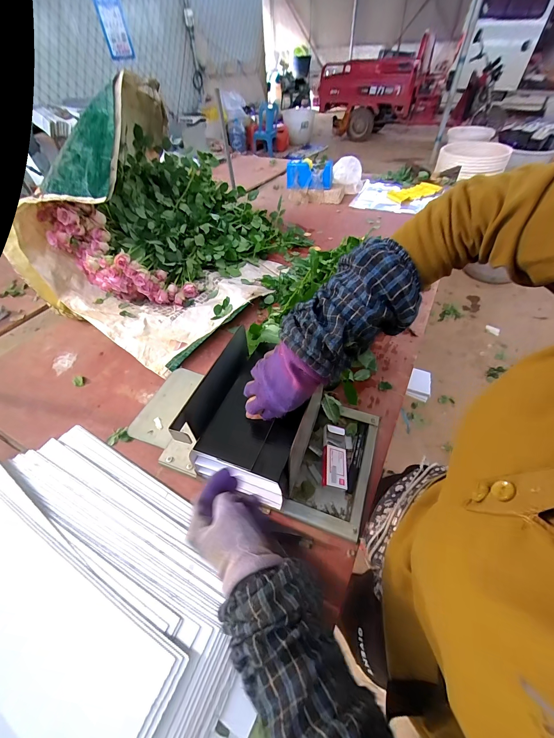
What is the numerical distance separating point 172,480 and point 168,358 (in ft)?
0.930

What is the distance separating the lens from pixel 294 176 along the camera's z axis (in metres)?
1.250

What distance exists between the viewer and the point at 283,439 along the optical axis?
0.429 m

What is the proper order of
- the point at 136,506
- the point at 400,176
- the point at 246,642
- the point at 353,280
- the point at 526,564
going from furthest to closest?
1. the point at 400,176
2. the point at 136,506
3. the point at 353,280
4. the point at 246,642
5. the point at 526,564

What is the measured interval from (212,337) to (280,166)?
1380 mm

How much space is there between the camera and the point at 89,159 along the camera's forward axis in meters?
0.665

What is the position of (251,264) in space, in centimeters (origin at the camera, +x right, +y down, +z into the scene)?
(-8.1, -33.0, 91.8)

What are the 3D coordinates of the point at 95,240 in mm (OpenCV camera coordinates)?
(-480, -338, 770)

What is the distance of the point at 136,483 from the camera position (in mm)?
481

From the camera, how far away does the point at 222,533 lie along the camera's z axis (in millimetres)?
284

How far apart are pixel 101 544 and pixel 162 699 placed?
18.3cm

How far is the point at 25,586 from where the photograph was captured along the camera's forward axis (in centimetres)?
37.4

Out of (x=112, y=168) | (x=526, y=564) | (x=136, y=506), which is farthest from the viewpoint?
(x=112, y=168)

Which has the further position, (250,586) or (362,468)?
(362,468)

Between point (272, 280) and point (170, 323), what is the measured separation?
31.0 cm

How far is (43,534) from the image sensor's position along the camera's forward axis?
15.50 inches

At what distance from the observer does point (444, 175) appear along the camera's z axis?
1545 mm

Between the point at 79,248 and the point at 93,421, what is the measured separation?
498 millimetres

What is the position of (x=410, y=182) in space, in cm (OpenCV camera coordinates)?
(70.8, -99.1, 155.2)

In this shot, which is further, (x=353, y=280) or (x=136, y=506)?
(x=136, y=506)

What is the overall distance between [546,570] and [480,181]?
1.004 ft

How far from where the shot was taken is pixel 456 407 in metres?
1.507

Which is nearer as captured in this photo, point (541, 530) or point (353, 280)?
point (541, 530)
